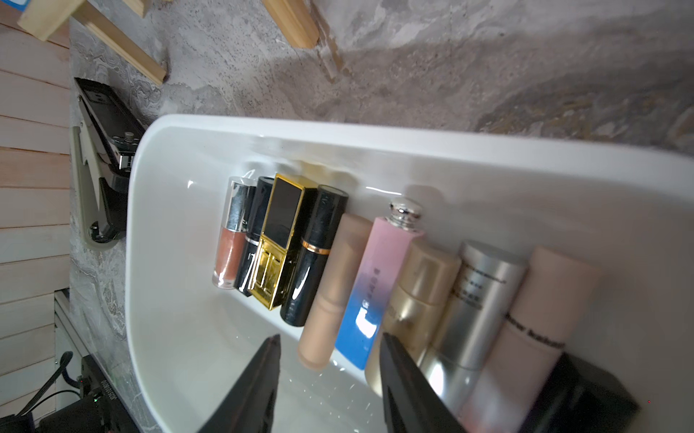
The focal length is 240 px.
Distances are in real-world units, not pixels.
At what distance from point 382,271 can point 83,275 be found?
0.552m

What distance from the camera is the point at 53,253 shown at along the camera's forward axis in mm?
491

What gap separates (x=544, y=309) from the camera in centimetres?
8.5

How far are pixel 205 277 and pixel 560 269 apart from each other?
0.680 ft

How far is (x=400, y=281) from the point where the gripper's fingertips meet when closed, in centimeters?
3.8

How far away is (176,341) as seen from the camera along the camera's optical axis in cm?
17.2

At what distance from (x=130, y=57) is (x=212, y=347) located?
0.240m

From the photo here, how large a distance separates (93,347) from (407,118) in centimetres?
58.2

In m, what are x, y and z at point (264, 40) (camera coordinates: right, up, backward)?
(-0.049, 0.115, -0.172)

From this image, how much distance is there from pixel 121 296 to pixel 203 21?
1.129 ft

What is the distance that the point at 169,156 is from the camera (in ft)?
0.464

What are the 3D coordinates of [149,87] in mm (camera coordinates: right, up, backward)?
(-200, 128, -263)

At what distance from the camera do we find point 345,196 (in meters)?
0.126

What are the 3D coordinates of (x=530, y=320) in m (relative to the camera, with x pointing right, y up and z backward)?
(0.071, -0.036, -0.087)

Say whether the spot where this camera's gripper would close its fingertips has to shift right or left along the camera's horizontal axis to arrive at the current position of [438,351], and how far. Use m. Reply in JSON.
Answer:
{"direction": "right", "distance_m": 0.043}

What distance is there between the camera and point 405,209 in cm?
11.0

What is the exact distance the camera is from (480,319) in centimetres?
9.2

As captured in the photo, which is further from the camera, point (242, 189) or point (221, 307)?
point (221, 307)

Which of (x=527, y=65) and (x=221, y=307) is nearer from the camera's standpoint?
(x=527, y=65)

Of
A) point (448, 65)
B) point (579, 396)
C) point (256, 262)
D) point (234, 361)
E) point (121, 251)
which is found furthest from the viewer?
point (121, 251)

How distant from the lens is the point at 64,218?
1.616 feet

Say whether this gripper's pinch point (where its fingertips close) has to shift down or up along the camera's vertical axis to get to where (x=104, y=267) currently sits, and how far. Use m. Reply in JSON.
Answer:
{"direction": "down", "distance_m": 0.026}

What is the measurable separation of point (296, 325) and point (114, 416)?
0.393m

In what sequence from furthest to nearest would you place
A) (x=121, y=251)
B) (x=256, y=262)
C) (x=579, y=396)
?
(x=121, y=251), (x=256, y=262), (x=579, y=396)

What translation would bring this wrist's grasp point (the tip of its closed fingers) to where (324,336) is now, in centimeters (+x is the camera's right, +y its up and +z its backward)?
(-0.5, -1.2, -3.7)

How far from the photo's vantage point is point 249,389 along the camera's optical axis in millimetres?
67

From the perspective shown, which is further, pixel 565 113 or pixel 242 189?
pixel 242 189
